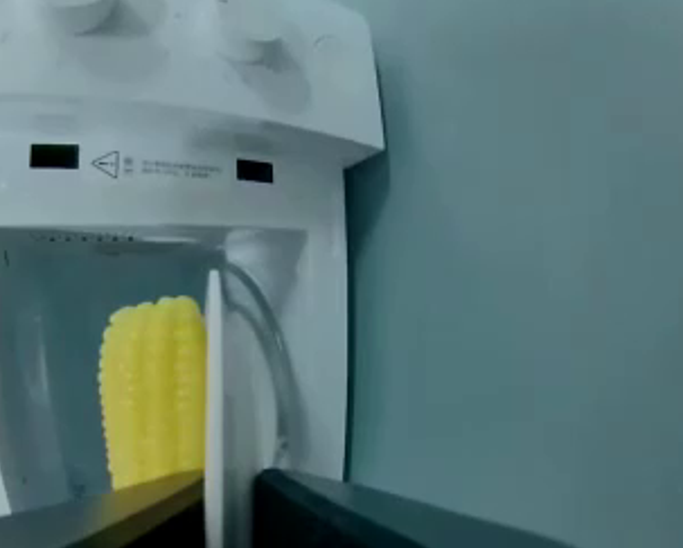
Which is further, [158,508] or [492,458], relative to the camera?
[492,458]

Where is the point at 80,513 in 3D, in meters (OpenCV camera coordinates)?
(-0.054, 0.053, 0.048)

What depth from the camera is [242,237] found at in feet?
0.652

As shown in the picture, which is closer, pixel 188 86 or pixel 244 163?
pixel 188 86

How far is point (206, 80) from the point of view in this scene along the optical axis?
13.1 centimetres

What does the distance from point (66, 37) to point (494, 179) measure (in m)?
0.188

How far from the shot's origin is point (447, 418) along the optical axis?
0.168 m

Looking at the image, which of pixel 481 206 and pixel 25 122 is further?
pixel 481 206

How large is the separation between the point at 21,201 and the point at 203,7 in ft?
0.396

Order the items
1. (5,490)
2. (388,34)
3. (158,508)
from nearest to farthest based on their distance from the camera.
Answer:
(158,508) < (5,490) < (388,34)

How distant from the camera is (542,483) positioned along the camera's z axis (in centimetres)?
13.0

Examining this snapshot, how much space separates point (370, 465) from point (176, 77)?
9.42 inches

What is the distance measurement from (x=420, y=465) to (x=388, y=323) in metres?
0.082

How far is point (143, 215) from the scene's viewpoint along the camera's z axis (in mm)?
142

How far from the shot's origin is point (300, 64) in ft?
0.523

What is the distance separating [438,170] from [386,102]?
58 mm

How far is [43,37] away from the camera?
84 mm

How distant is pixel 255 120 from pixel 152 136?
1.95 inches

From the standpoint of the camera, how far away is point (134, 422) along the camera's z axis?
0.087 meters

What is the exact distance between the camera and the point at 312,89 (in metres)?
0.164

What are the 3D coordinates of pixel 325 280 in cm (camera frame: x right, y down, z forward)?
(-0.9, 0.4, 20.3)

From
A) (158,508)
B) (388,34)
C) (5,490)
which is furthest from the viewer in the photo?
(388,34)

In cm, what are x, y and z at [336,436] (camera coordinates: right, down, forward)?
(0.1, 10.1, 20.0)
